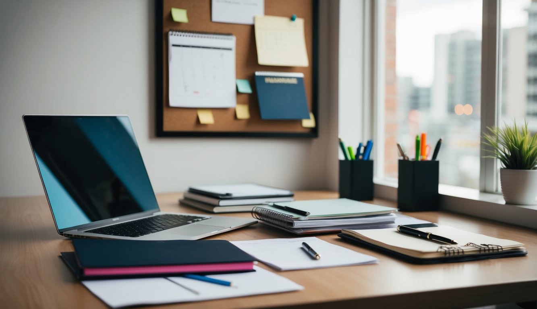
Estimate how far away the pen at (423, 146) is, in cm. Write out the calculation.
Edge pixels: (423, 132), (423, 160)
Actual span parallel to the image plane ≈ 7.8 cm
Span in pixels = 160 − 132 = 28 px
Focal length ≈ 460 px
Distance from the camera = focal length × actual span ÷ span in pixels = 460 × 7.8 ÷ 28 = 128.1 cm
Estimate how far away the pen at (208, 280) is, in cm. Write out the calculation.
Edge pixels: (185, 274), (232, 284)
Actual span parallel to the image plane ≈ 6.7 cm
Span in pixels = √((232 − 185)² + (284 − 274)²) = 48 px
Distance from the camera = focal length × actual span ÷ span in pixels = 460 × 6.7 ÷ 48 = 64.2 cm
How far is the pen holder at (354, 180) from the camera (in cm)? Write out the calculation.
Edge pixels: (356, 159), (356, 200)
Actual span parallel to the image plane ≈ 12.7 cm
Span in pixels = 200 − 159 = 41 px
Distance from the camera = focal length × actual span ÷ span in pixels = 460 × 12.7 ÷ 41 = 142.5 cm
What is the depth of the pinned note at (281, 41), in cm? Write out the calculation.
Edge pixels: (255, 41), (305, 42)
Actual span parallel to the image plane ≈ 18.6 cm
Span in pixels = √((305 − 255)² + (42 − 41)²) = 50 px
Distance from the camera = focal length × actual span ÷ span in pixels = 460 × 18.6 ÷ 50 = 171.1 cm
